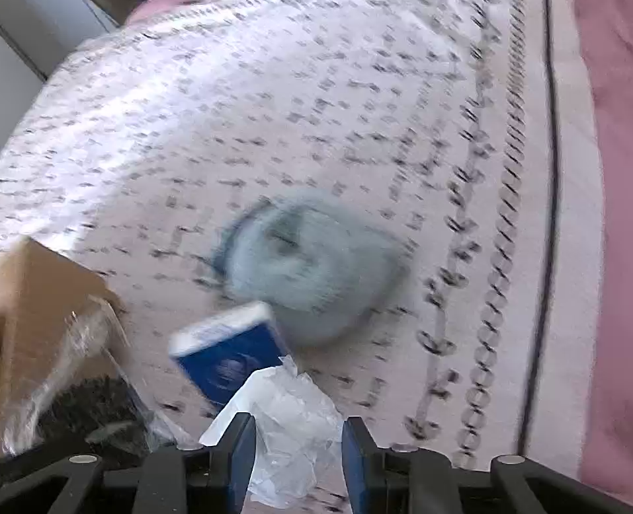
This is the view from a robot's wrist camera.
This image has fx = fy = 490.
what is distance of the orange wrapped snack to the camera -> I can't tell, because I don't see any orange wrapped snack.
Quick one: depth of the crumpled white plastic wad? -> 12.9 centimetres
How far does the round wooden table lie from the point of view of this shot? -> I don't see any round wooden table in this image.
